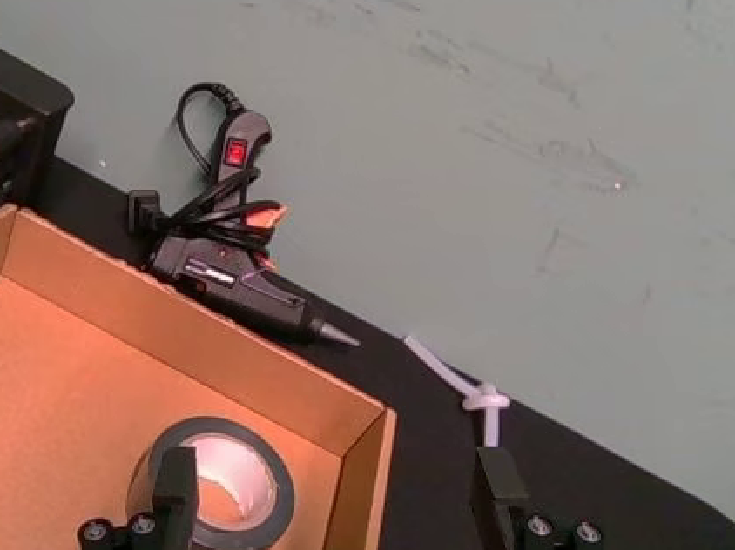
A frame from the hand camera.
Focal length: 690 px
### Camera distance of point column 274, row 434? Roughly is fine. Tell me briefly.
Roughly 13 inches.

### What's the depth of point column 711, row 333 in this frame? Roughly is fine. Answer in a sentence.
I'd estimate 16 inches.

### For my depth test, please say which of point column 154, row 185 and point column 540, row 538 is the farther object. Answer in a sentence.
That would be point column 154, row 185.

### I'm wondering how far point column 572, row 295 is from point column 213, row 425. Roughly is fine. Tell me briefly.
Straight line: 9 inches.

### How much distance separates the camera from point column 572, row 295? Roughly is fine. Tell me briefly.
Close to 16 inches.

